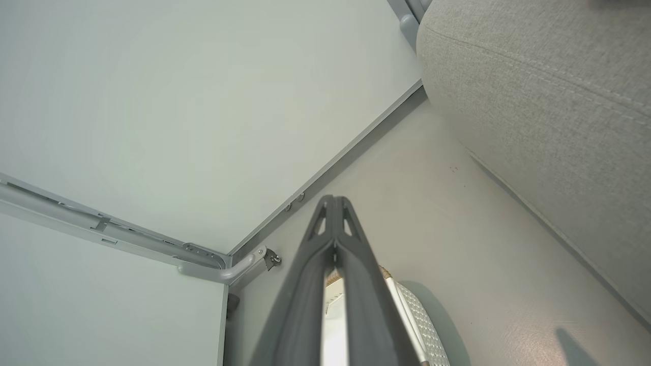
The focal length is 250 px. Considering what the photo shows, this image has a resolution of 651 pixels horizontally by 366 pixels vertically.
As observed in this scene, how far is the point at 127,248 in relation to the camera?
69.7 centimetres

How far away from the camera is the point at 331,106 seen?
0.668m

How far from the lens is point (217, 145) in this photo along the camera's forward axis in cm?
67.5

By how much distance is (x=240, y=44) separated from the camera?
541mm

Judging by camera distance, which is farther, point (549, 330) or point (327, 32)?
point (327, 32)

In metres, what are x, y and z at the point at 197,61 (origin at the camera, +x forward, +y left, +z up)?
(0.544, 0.282, 0.266)

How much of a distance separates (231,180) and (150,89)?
0.307 metres

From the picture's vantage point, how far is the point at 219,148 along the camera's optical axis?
682 millimetres

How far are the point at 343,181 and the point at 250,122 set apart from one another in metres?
0.336

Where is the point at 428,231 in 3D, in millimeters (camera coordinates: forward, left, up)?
(531, -220, -106)

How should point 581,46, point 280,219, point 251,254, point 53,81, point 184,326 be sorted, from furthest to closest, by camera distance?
point 280,219, point 251,254, point 184,326, point 53,81, point 581,46

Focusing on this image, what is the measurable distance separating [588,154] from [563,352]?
0.319 metres

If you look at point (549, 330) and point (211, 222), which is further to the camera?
point (211, 222)

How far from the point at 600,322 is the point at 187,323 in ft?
2.838

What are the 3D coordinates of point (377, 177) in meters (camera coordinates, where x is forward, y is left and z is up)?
(0.711, -0.148, 0.012)

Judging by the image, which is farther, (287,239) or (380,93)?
(287,239)

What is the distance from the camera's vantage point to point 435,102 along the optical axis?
15.29 inches

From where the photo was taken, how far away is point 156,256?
74.2 centimetres

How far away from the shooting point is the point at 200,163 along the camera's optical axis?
2.289ft

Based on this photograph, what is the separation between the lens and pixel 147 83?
0.547m

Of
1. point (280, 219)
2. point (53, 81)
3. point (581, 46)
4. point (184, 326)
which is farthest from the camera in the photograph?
point (280, 219)

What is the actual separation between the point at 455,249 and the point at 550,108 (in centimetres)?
35.5

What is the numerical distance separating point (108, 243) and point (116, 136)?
0.299 meters
